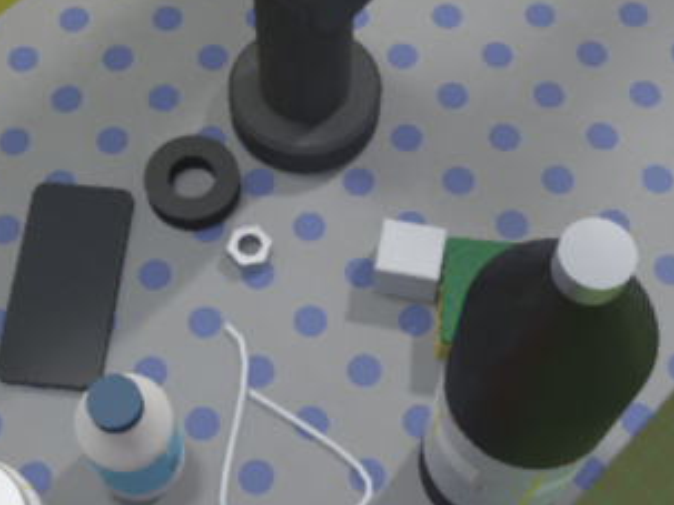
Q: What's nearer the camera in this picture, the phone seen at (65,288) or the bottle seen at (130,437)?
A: Should be the bottle.
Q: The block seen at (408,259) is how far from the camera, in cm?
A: Its depth is about 76.5 centimeters.
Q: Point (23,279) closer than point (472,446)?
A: No.
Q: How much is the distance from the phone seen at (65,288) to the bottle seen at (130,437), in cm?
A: Around 16.5 centimeters.
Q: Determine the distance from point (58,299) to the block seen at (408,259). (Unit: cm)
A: Somewhere around 22.7 centimeters.
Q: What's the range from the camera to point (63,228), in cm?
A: About 80.2 centimeters from the camera.
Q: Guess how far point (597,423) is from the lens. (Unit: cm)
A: 52.9 centimeters from the camera.
